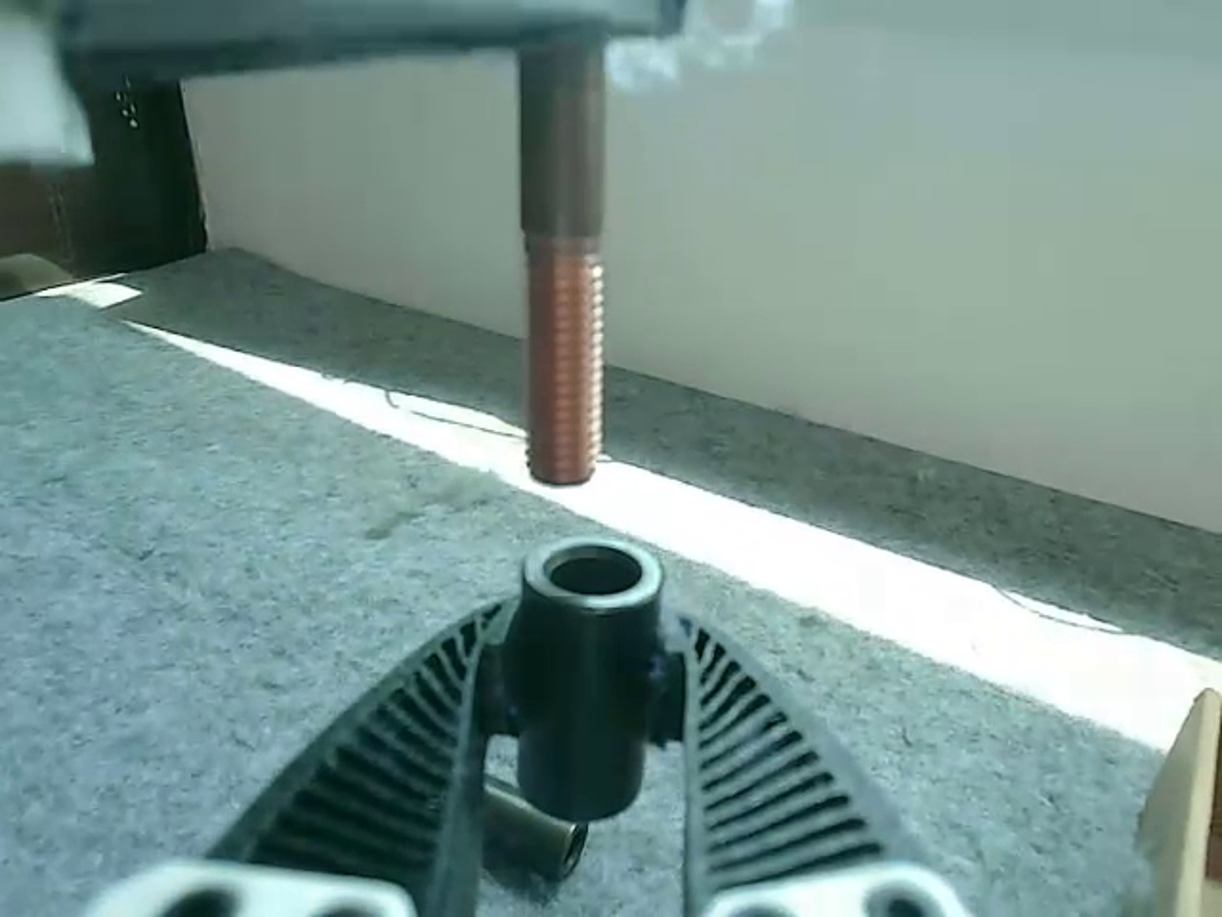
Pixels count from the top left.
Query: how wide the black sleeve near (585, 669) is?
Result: 2.1 centimetres
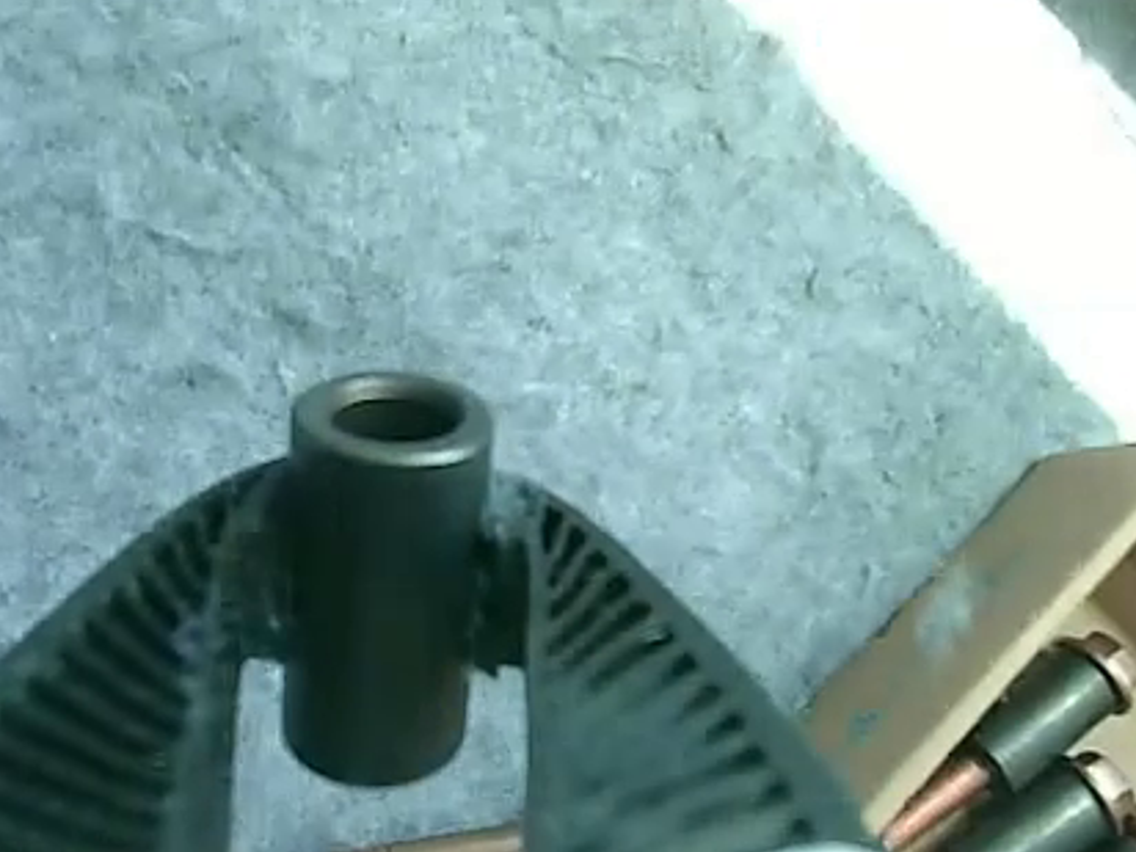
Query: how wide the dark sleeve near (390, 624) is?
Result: 1.9 centimetres
